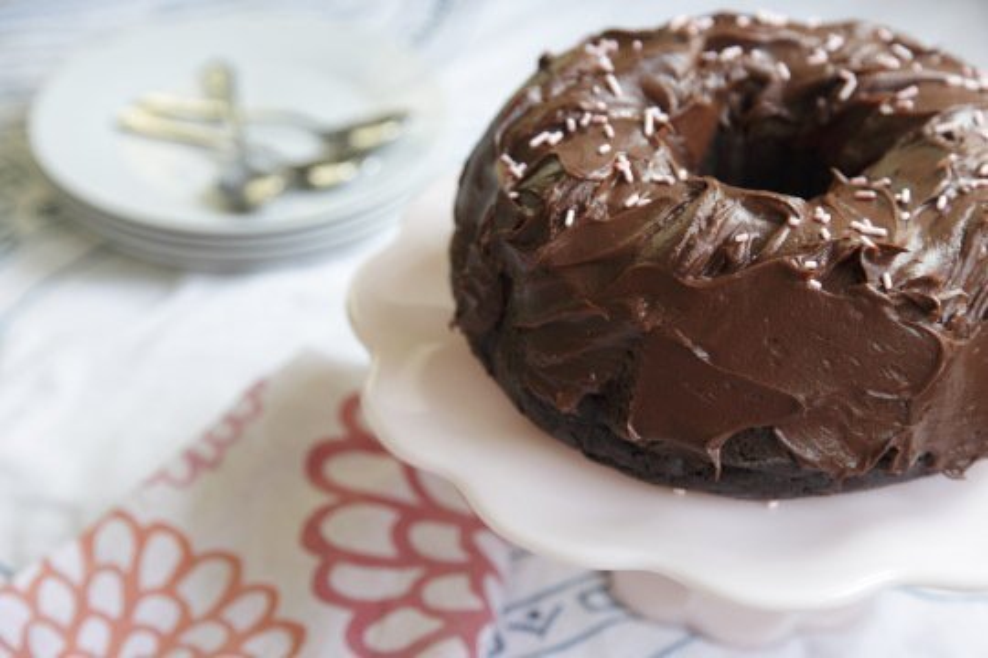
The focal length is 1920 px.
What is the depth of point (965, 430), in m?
0.650
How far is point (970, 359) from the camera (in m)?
0.638
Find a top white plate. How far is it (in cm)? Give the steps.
Position in the image: (264, 81)
Edge pixels: (30, 136), (440, 99)
Size in the image = sqrt((440 - 30)^2 + (136 - 99)^2) = 412 px
Real size ≈ 20.0 cm
Distance from the camera = focal length * real size / size in the image = 1920 * 20.0 / 412 = 93.2 cm
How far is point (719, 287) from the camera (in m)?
0.628
